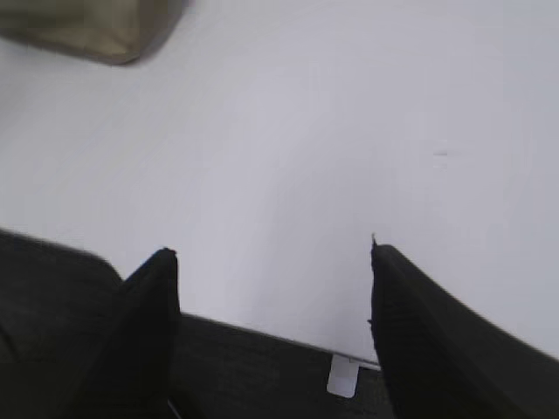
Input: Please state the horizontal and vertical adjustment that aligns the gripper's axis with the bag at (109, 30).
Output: Left 14.5 centimeters / up 4.6 centimeters.
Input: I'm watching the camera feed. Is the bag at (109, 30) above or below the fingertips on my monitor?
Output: Above.
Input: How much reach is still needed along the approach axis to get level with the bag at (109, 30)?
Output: 31.9 centimeters.
